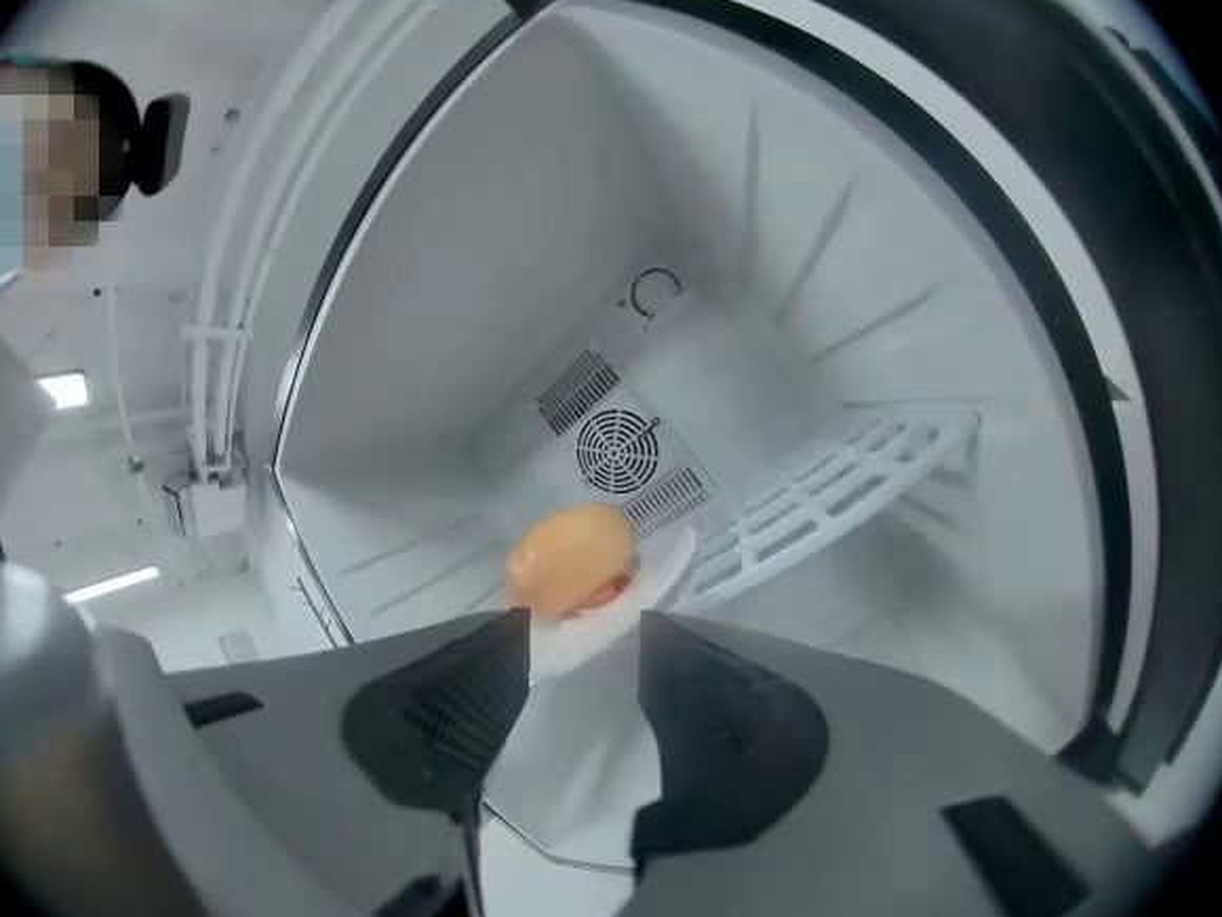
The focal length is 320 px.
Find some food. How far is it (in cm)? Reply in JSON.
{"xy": [572, 551], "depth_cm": 16.2}
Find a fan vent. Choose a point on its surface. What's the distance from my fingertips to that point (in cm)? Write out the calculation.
Where the fingertips would meet: pixel (560, 605), depth: about 10.7 cm
Fan vent: pixel (616, 450), depth: about 30.7 cm
Forward = object depth - fingertip depth = 30.7 - 10.7 = 20.0 cm
Right of the fingertips: about 4.2 cm
Down from the fingertips: about -5.8 cm
Distance = sqrt(forward^2 + right^2 + down^2) = sqrt(20.0^2 + 4.2^2 + (-5.8)^2) = 21.2 cm
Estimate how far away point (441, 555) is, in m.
0.294
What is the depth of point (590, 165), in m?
0.157
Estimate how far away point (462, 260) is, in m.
0.175
